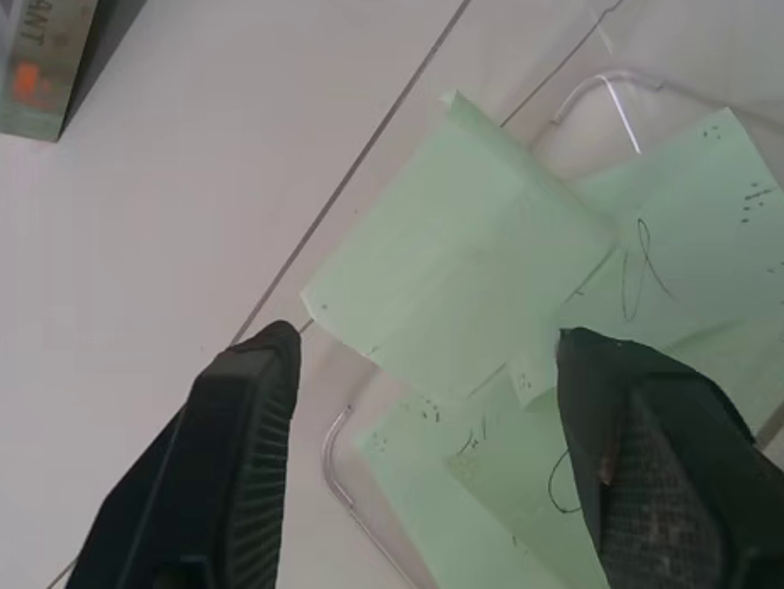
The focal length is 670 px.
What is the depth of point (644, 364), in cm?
8.0
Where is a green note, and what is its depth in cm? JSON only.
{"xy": [474, 243], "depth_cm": 15.6}
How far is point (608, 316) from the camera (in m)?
0.15
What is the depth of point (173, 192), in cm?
28.8
